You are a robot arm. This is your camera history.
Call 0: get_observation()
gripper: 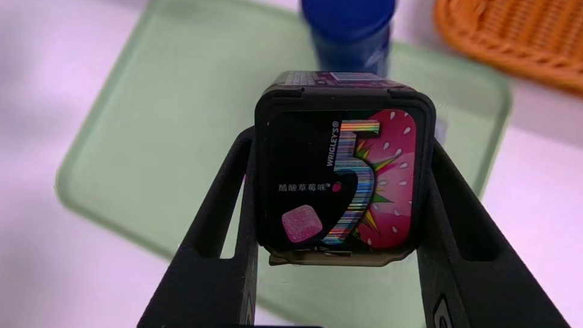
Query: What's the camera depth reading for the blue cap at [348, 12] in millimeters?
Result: 191 mm from the camera.
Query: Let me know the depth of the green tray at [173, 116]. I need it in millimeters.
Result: 399 mm or so.
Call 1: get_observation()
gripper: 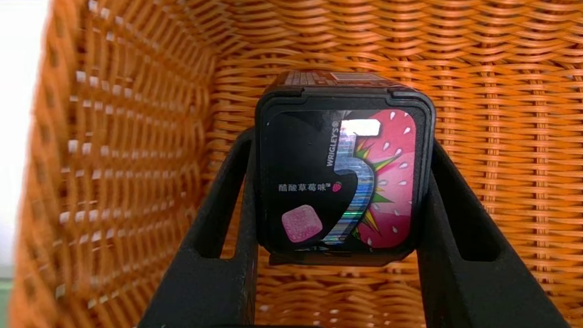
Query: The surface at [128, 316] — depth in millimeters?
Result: Roughly 154 mm from the viewpoint.
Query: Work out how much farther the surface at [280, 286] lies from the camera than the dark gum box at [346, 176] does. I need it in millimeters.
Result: About 96 mm further away.
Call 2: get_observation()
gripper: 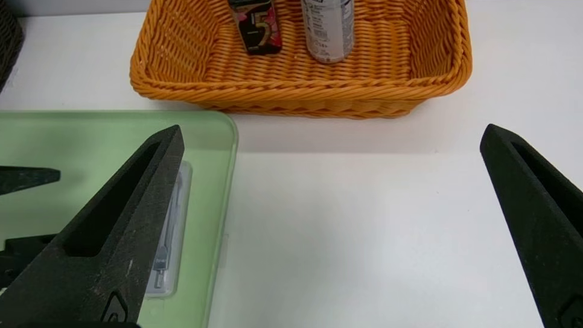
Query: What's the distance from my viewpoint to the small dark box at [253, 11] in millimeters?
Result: The camera is 379 mm from the small dark box at [253, 11].
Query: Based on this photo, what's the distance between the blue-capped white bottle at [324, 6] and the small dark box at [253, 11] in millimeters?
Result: They're about 76 mm apart.
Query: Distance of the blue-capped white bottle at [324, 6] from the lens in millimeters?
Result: Close to 344 mm.
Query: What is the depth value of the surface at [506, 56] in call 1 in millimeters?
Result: 195 mm from the camera.
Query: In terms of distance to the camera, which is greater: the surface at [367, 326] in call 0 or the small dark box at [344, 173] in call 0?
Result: The more distant is the surface at [367, 326] in call 0.
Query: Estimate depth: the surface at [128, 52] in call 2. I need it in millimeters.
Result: It's 485 mm away.
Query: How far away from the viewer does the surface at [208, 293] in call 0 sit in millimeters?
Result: Roughly 79 mm from the viewpoint.
